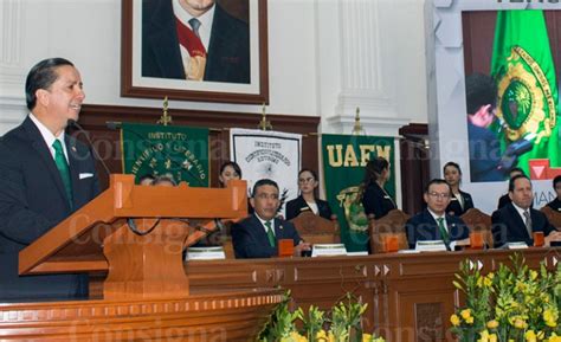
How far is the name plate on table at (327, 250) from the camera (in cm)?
498.8
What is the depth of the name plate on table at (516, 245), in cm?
573.0
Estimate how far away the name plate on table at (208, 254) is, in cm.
464.8
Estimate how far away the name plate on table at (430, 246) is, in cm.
540.6
